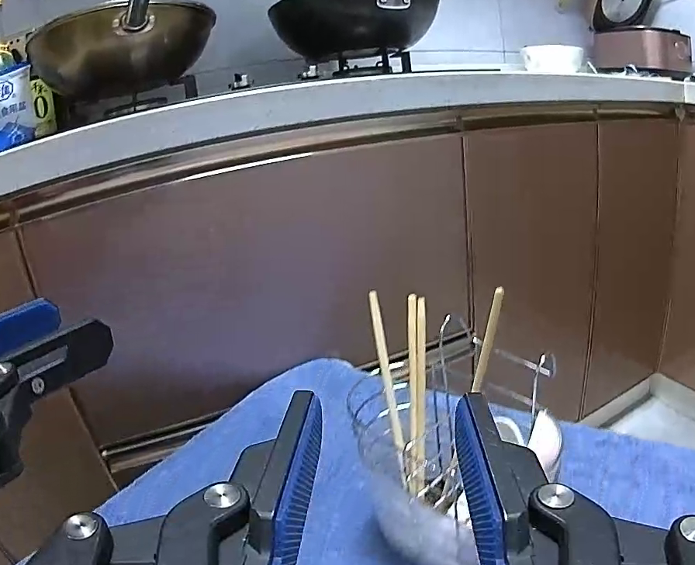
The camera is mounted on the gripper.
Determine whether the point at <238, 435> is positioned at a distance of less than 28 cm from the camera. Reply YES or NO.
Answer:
NO
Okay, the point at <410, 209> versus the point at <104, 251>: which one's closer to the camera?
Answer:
the point at <104, 251>
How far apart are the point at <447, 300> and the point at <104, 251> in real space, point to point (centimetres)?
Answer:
46.5 cm
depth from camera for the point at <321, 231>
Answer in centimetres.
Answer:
57.6 cm
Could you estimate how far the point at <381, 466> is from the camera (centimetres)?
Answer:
30.9 cm
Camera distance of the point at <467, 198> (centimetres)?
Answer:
64.1 cm
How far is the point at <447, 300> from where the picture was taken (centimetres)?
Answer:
68.3 cm
